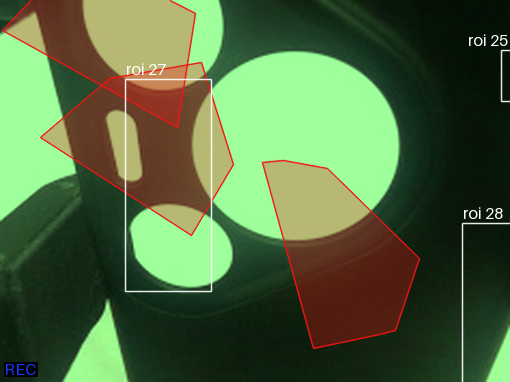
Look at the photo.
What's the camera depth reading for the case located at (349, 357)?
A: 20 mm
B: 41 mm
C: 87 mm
C
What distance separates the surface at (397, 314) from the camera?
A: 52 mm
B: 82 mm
B
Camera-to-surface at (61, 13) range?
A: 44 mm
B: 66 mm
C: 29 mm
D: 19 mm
B
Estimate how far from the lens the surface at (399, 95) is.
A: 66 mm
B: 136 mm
A
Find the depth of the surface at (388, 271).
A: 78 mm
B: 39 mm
A
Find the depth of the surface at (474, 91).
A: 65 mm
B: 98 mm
A
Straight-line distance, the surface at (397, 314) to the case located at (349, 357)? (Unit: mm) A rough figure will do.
13 mm
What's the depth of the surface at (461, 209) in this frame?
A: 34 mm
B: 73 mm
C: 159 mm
B
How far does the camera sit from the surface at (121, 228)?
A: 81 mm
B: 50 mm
A
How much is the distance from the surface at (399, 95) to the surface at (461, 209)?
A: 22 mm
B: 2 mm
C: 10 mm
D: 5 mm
A
